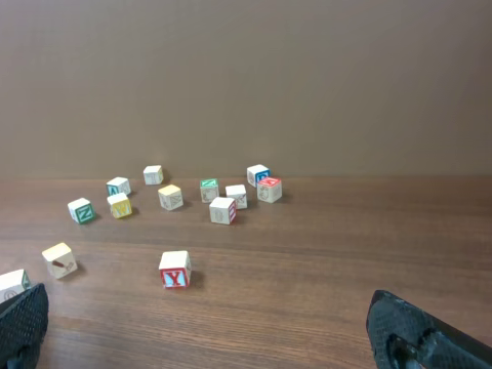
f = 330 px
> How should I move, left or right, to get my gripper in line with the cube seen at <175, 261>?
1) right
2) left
2) left
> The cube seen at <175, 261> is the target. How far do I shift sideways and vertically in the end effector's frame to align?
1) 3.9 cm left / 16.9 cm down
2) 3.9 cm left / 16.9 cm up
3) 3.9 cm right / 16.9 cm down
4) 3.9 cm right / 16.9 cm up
1) 3.9 cm left / 16.9 cm down
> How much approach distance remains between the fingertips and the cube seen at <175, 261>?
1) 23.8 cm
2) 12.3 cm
1) 23.8 cm
